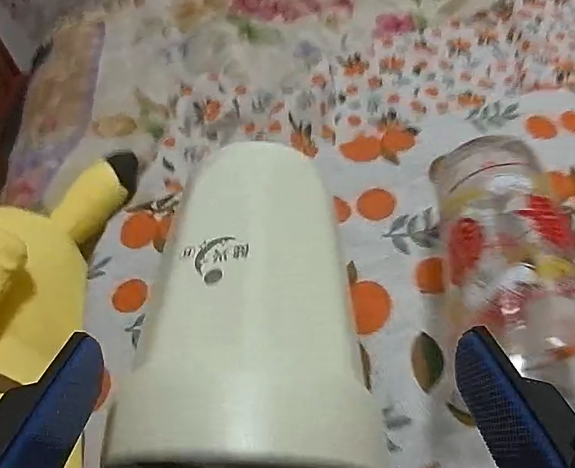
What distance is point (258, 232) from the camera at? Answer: 6.3 inches
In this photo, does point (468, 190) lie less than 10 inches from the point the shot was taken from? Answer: yes
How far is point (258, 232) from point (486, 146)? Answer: 4.2 inches
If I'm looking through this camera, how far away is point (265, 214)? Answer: 6.6 inches
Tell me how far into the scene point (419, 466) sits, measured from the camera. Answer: 6.7 inches
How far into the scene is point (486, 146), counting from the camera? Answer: 7.6 inches
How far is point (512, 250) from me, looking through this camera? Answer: 6.0 inches
